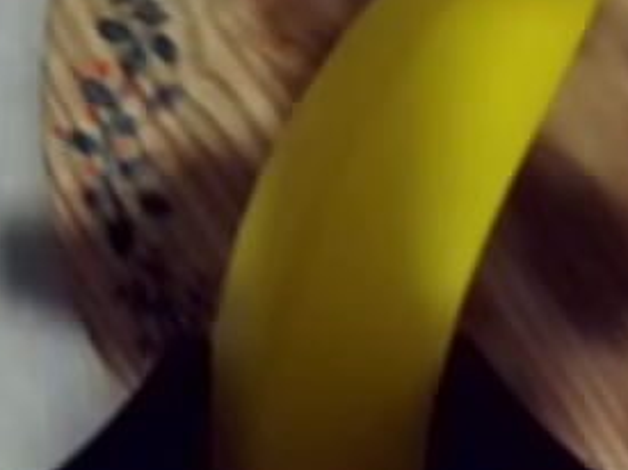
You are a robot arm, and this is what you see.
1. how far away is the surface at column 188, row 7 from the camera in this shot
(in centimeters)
The distance between the lens and the surface at column 188, row 7 is 17.5 centimeters.
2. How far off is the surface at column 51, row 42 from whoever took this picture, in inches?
The distance between the lens and the surface at column 51, row 42 is 6.9 inches.
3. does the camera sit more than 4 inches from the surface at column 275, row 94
yep
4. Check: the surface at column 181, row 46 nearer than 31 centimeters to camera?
yep
